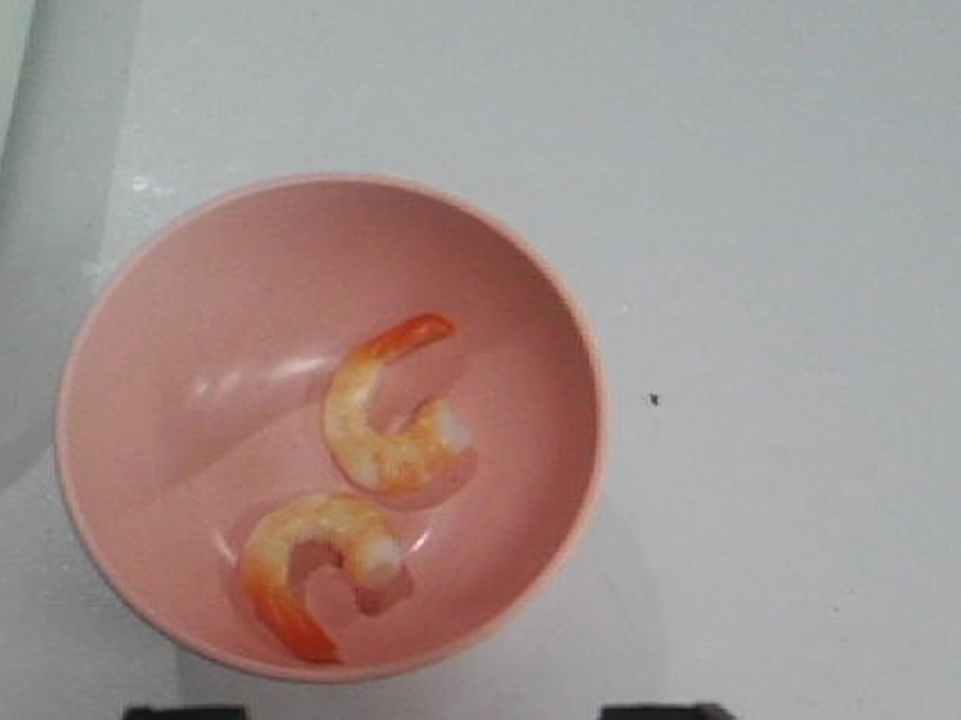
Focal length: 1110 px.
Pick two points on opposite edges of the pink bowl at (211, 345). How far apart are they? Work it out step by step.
Real size ≈ 13.2 cm
Edge pixels: (57, 427), (601, 427)
Apparent size = 601 − 57 = 544 px
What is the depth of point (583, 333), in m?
0.276
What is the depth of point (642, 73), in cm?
38.2
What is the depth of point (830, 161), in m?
0.368
